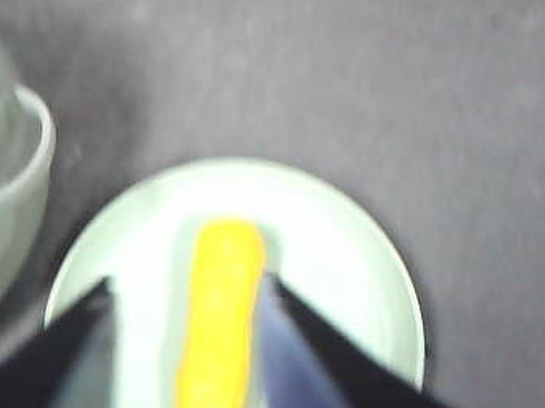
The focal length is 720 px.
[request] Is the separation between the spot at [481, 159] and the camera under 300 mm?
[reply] No.
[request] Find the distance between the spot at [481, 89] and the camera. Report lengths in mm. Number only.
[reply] 495
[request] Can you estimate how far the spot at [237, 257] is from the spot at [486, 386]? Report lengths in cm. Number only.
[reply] 14.4
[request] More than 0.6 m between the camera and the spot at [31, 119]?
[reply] No.
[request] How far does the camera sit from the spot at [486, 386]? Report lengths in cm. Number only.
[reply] 39.9
